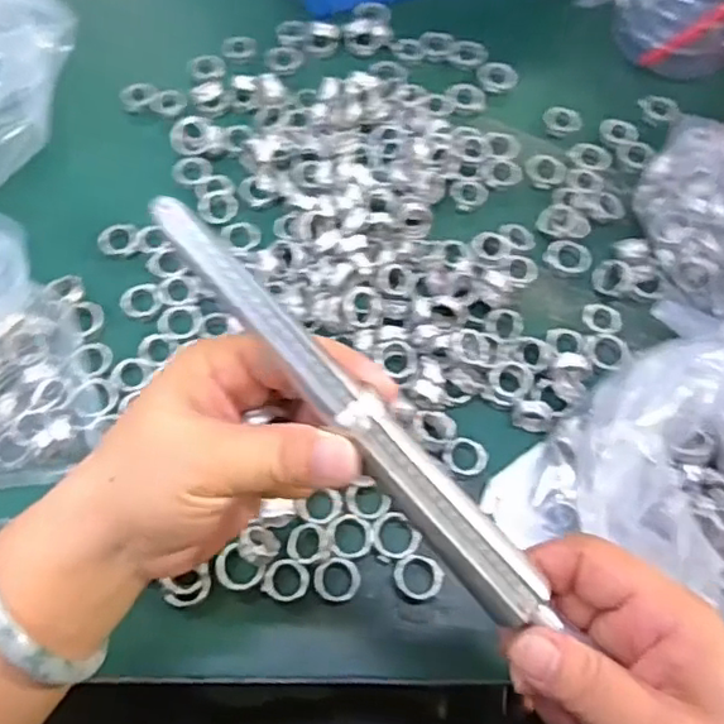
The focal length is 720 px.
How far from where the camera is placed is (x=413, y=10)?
58.2 centimetres

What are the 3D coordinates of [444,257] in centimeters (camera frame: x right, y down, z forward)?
(4.9, -6.3, 43.9)

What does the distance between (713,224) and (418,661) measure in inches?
11.71

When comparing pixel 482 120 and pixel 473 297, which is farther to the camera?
pixel 482 120

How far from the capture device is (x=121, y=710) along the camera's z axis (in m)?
0.408

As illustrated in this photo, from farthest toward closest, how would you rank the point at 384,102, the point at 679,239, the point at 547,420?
the point at 384,102, the point at 679,239, the point at 547,420

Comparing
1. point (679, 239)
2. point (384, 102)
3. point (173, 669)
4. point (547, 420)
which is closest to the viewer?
point (173, 669)

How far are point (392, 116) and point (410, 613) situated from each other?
0.323 m

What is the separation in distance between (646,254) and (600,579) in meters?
0.262

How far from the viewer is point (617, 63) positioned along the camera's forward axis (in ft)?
1.825

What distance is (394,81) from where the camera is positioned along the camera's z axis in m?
0.510

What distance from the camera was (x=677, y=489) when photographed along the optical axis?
0.360 meters

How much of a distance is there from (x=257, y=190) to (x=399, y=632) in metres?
0.283

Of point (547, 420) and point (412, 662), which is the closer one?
point (412, 662)

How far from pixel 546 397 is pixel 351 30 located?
12.34 inches

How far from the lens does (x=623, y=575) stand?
0.249m

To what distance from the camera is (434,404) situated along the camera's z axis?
0.401m

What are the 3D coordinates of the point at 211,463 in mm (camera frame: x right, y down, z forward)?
(-49, 33, 229)

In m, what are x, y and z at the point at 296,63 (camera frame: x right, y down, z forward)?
(-0.050, -0.221, 0.532)

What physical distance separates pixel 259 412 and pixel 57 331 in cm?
20.4

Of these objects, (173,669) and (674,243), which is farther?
(674,243)

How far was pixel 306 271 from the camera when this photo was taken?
43.0cm

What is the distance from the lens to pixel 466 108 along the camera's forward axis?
1.690 feet
